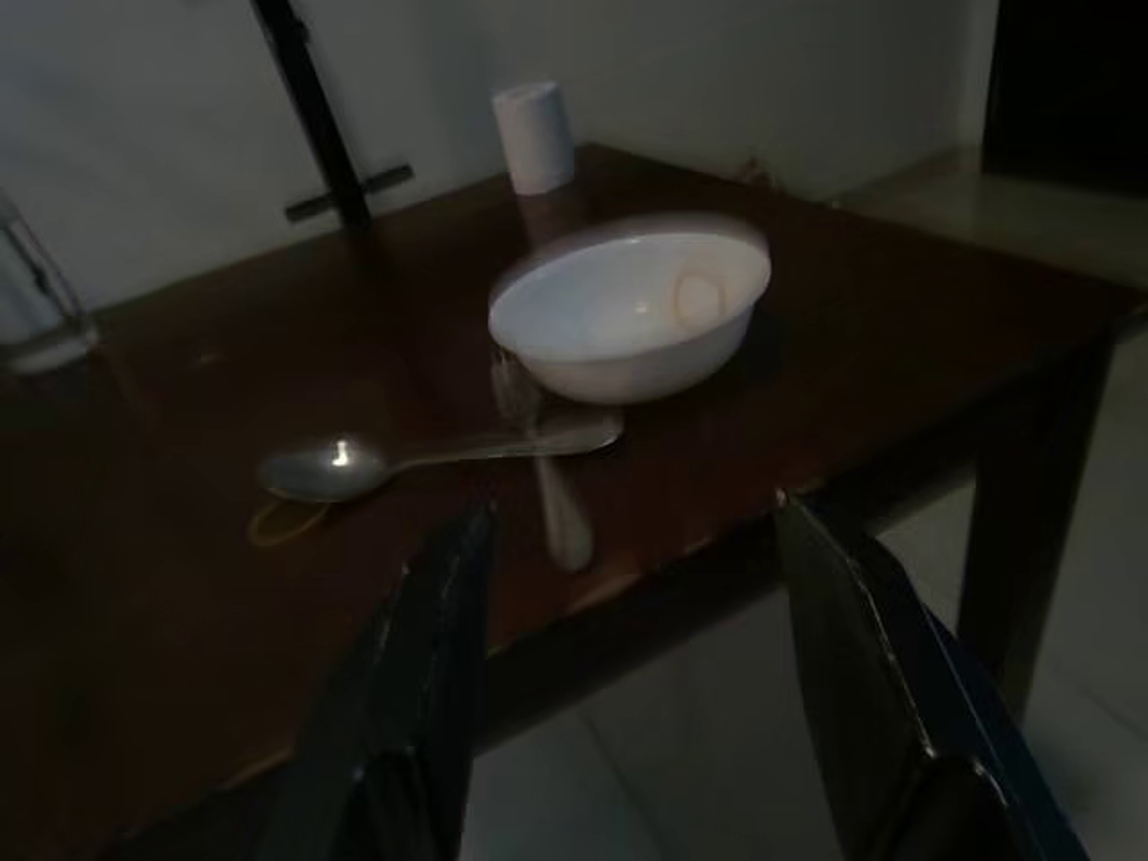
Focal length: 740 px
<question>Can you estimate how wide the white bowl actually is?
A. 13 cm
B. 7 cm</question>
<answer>A.</answer>
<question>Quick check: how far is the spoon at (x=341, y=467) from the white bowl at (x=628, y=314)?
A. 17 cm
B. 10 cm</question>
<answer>A.</answer>
